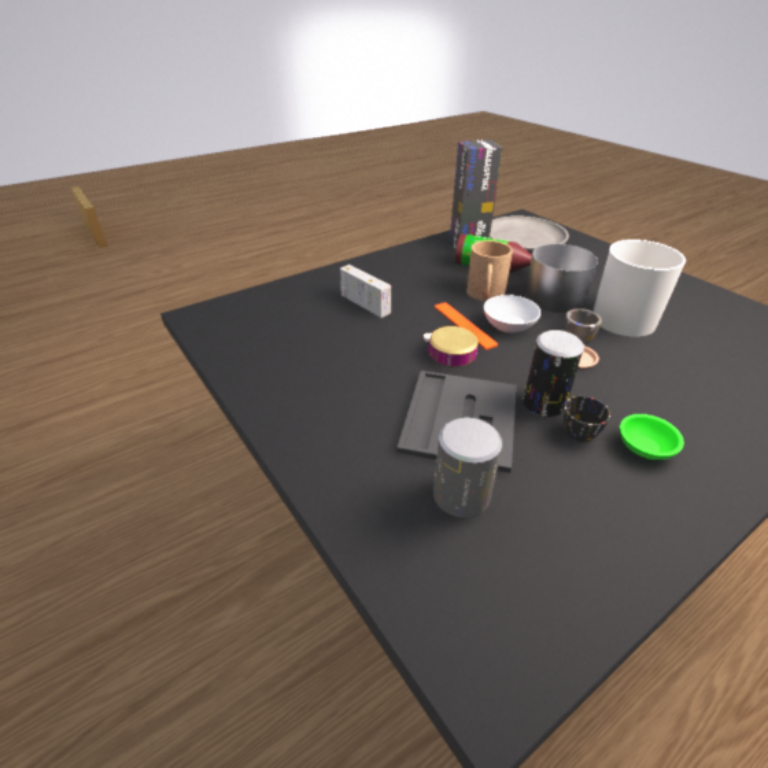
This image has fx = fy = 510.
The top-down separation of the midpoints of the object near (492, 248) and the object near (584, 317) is 23.1 cm.
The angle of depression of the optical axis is 39°.
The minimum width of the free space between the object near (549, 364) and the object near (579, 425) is 0.9 cm.
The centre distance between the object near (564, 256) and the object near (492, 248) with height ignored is 14.5 cm.
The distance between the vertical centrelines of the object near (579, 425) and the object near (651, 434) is 9.2 cm.
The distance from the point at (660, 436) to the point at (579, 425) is 13.1 cm.
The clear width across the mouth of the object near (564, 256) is 12.4 cm.
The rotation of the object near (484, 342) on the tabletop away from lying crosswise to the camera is 62°.
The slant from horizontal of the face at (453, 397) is 0°.
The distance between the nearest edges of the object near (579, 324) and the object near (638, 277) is 3.8 cm.
